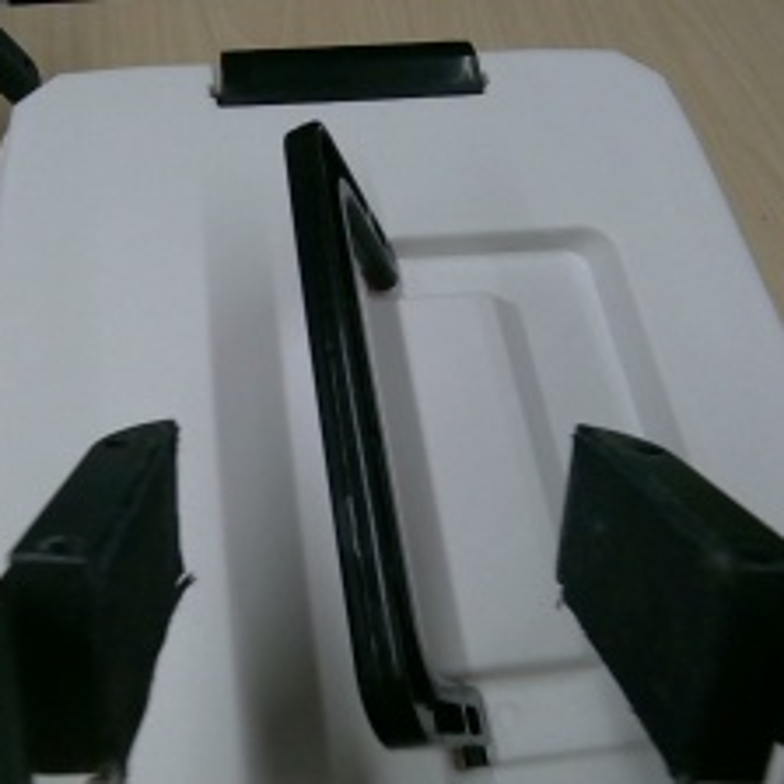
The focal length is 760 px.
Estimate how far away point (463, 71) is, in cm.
20.0
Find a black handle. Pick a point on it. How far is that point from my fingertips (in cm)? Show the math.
Where the fingertips would meet: at (356, 463), depth ≈ 11.2 cm
Black handle: at (425, 708), depth ≈ 11.0 cm
Ahead = object depth − fingertip depth = 11.0 − 11.2 = -0.2 cm
Right of the fingertips ≈ 1.0 cm
Down from the fingertips ≈ 3.6 cm
Straight-line distance = √(ahead² + right² + down²) = √((-0.2)² + 1.0² + 3.6²) = 3.7 cm
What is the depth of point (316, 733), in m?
0.126
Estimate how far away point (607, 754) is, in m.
0.128
